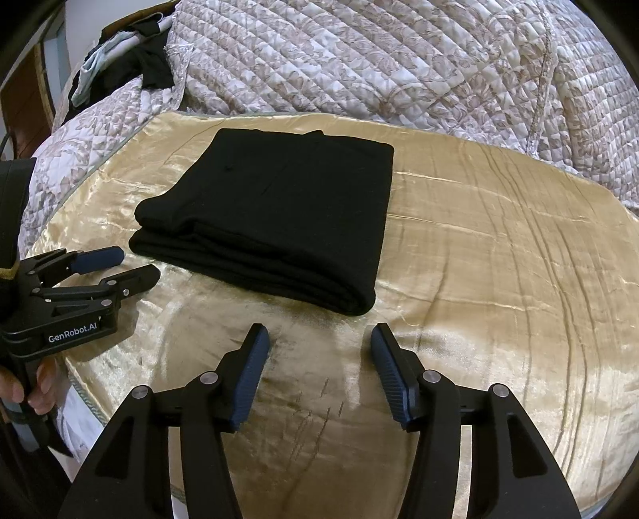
Q: How far away does the surface at (227, 348) sit from the point where this was shot? Use a full sentence.
A: The distance between the camera and the surface at (227, 348) comes out to 11.8 cm.
Q: Which lies at a shorter distance from the camera: the surface at (299, 131) or the surface at (387, 359)? Use a full sentence.
A: Weighing the surface at (299, 131) against the surface at (387, 359) for camera distance, the nearer is the surface at (387, 359).
Q: Would you say the surface at (502, 183) is behind the surface at (448, 328), depth-wise, from the camera's view? Write 1 for yes and 0 for no.
A: 1
